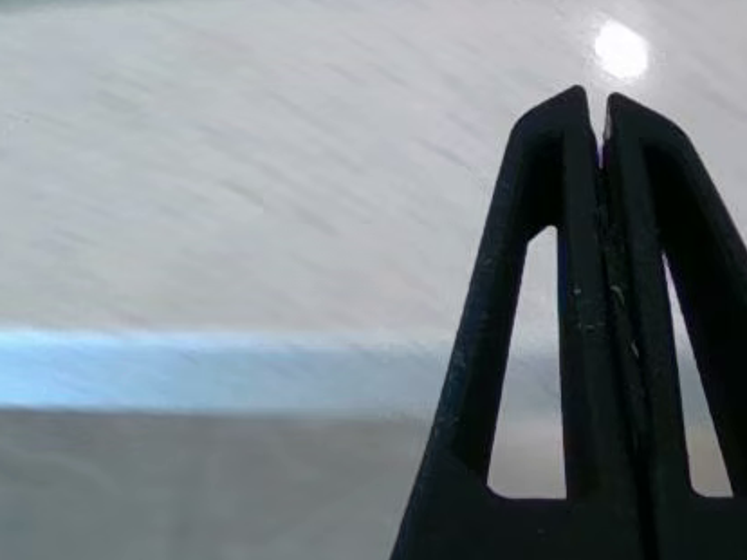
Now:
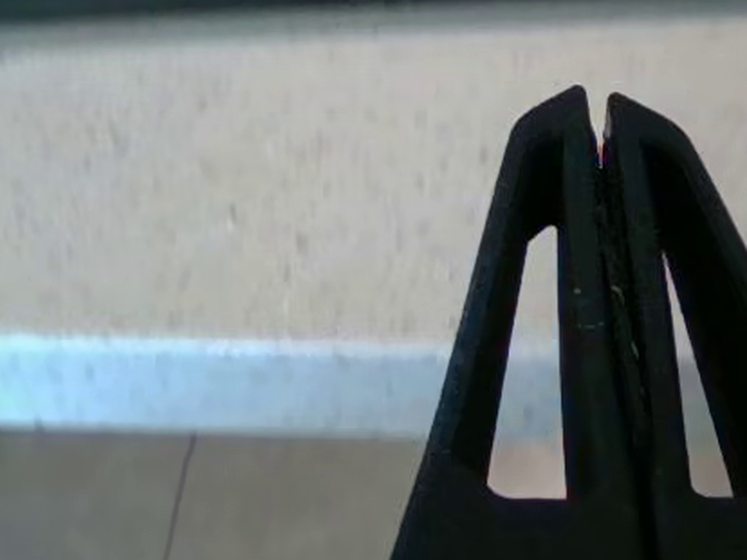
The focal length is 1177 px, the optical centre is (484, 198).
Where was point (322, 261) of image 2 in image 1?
[339, 242]
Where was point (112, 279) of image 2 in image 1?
[120, 265]
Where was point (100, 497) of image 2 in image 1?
hidden
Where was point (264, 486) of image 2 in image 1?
hidden
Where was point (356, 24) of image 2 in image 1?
out of view
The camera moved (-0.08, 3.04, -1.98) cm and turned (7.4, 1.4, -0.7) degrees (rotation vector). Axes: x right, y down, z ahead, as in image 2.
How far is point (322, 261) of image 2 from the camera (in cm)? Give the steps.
In image 1: (339, 242)
Lens distortion: small
With the camera's turn undone = (339, 242) rotated by (-7.4, -1.4, 0.7) degrees = (306, 394)
Disparity in y = 394 - 261 = 133 px
Pixels from centre = 394 - 198 = 196 px
Depth = (focal length * move down - pixels from centre * move ahead) / disparity = (1177 * 3.04 - 196 * (-1.98)) / 133 = (3578.08 - (-388.08)) / 133 = 3966.16 / 133 = 29.8 cm
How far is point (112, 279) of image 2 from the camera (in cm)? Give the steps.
In image 1: (120, 265)
Lens distortion: small
With the camera's turn undone = (120, 265) rotated by (-7.4, -1.4, 0.7) degrees = (80, 416)
Disparity in y = 416 - 279 = 137 px
Pixels from centre = 416 - 198 = 218 px
Depth = (focal length * move down - pixels from centre * move ahead) / disparity = (1177 * 3.04 - 218 * (-1.98)) / 137 = (3578.08 - (-431.64)) / 137 = 4009.72 / 137 = 29.3 cm
